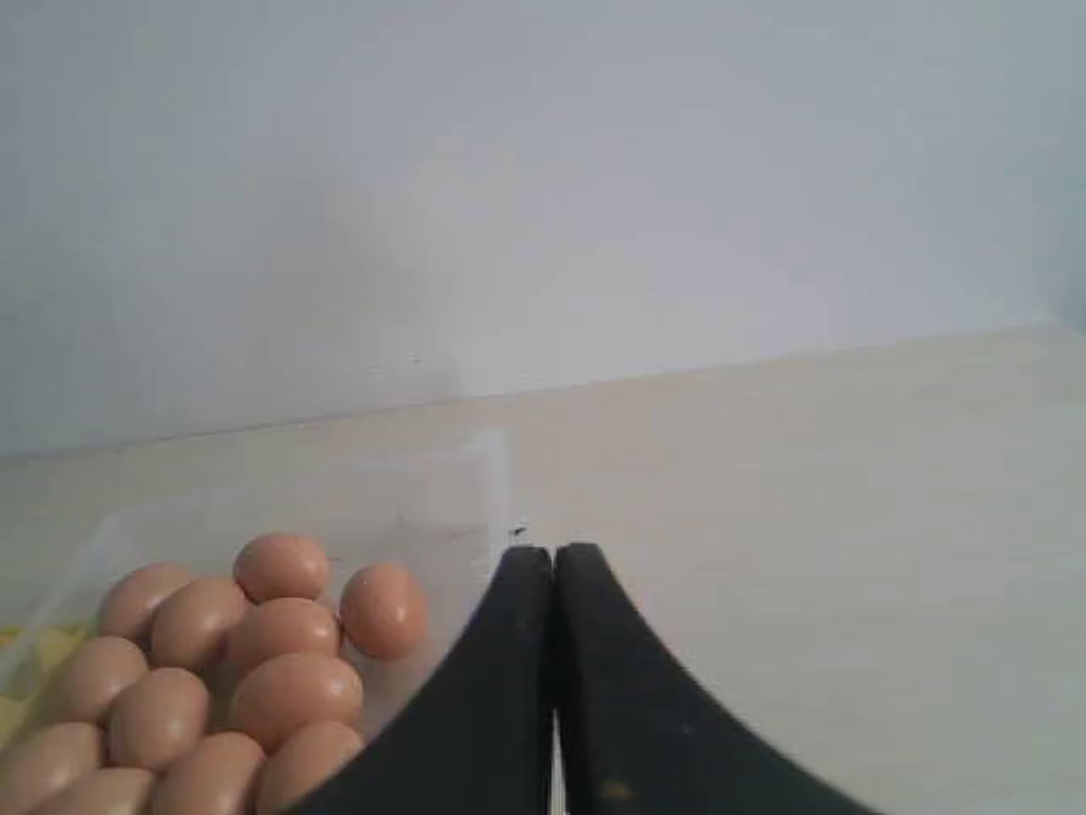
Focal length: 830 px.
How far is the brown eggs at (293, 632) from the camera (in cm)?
41.5
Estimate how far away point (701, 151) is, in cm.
62.6
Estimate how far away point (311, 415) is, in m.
0.730
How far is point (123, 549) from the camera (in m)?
0.497
